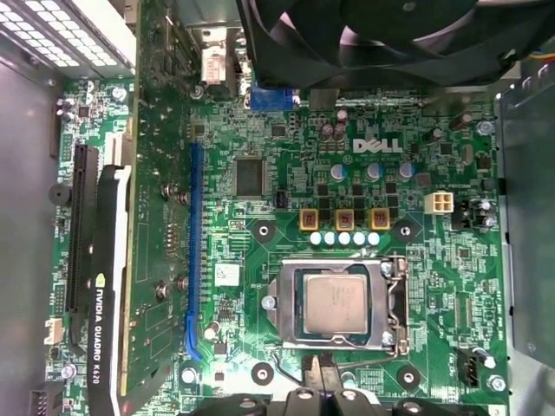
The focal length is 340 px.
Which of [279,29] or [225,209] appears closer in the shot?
[279,29]

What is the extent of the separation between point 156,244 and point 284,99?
10.2cm

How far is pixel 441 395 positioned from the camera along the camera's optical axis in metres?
0.176

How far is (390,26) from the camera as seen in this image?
3.79 inches

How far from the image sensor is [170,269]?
0.145 m

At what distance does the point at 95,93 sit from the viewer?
0.633 ft

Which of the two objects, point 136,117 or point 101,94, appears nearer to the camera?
point 136,117

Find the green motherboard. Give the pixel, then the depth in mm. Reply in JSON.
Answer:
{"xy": [286, 139], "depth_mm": 187}

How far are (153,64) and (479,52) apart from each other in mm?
119

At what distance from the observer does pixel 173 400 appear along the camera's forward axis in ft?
0.586

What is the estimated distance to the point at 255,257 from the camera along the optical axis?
0.600ft

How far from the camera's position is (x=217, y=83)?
0.170 meters

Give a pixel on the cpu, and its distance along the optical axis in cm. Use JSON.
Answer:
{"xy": [338, 305], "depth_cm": 17.5}

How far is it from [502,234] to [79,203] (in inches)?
8.97

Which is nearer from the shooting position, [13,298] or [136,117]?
[136,117]

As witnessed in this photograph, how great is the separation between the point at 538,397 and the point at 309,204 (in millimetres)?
159

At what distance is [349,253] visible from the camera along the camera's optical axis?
18.1 centimetres

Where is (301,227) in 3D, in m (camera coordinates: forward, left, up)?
(0.176, -0.012, -0.008)

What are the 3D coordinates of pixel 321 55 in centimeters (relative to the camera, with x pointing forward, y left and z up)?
(12.3, -1.6, 5.6)
